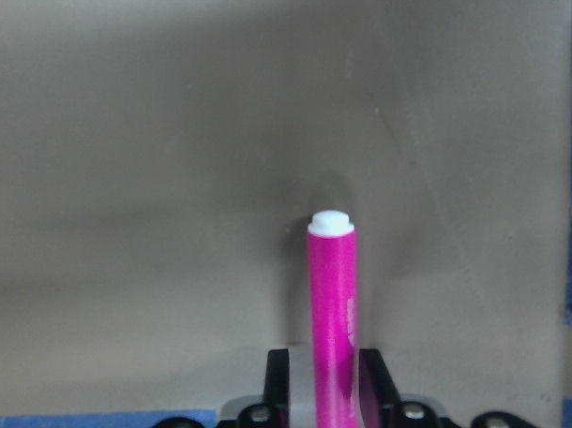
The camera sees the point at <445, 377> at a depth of 15.9cm.
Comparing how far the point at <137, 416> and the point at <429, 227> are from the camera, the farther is the point at <137, 416>.
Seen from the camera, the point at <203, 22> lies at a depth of 14.0cm.
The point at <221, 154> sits 14.8cm from the camera.
